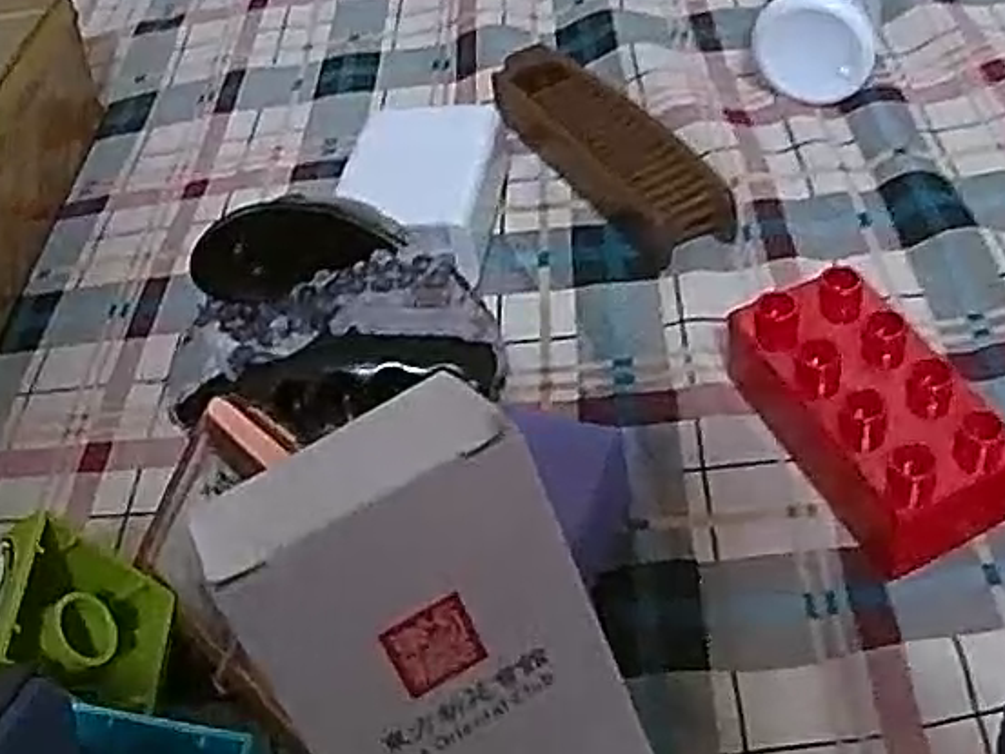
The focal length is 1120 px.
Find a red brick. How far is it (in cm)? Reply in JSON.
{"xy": [880, 438], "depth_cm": 19.6}
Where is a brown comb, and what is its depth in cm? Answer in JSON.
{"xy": [616, 175], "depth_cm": 27.8}
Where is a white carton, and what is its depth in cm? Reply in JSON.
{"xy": [453, 665], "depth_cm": 13.1}
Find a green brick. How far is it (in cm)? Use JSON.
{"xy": [62, 620], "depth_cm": 17.5}
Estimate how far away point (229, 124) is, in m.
0.348
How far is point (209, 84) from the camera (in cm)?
36.6
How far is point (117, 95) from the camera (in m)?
0.376
